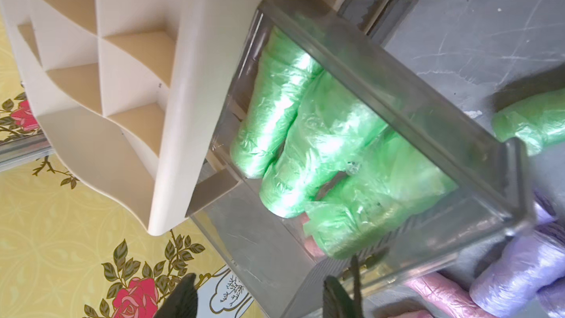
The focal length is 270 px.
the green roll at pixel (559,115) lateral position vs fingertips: 22.4 cm to the right.
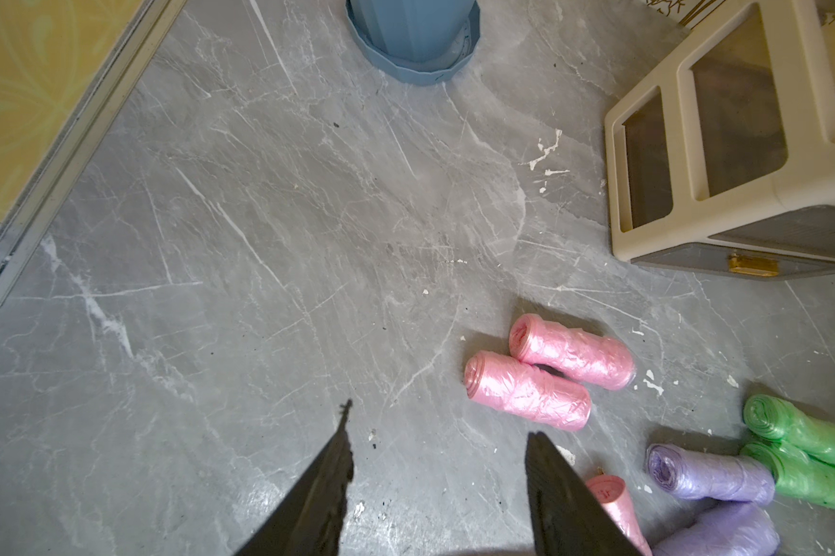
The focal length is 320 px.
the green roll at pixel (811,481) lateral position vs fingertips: 33.7 cm to the right.
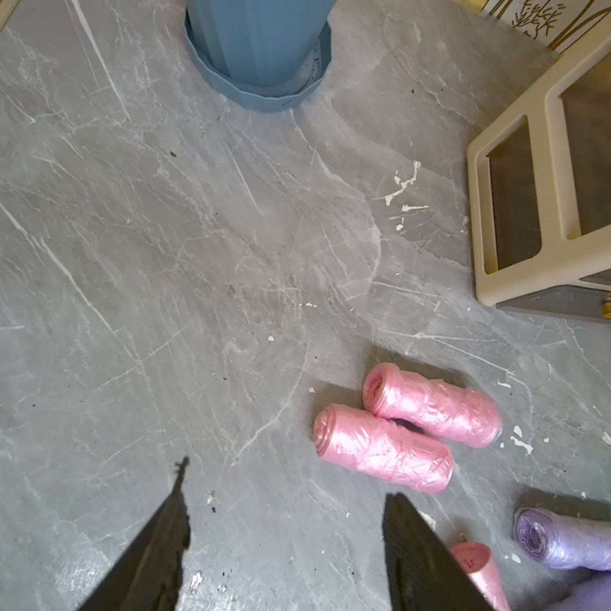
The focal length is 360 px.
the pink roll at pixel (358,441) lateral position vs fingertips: 5.4 cm to the right.
